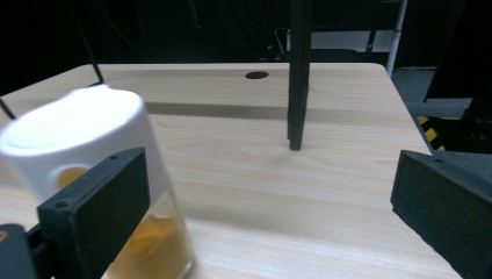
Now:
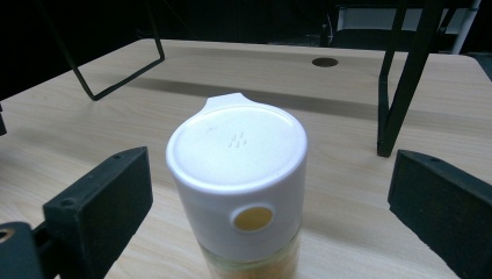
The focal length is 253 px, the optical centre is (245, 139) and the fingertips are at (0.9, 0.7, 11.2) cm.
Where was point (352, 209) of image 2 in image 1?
[263, 199]
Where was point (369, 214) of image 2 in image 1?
[283, 202]
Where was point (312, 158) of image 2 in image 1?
[230, 157]
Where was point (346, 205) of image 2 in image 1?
[257, 195]
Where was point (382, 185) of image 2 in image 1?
[292, 175]
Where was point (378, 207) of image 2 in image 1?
[293, 195]
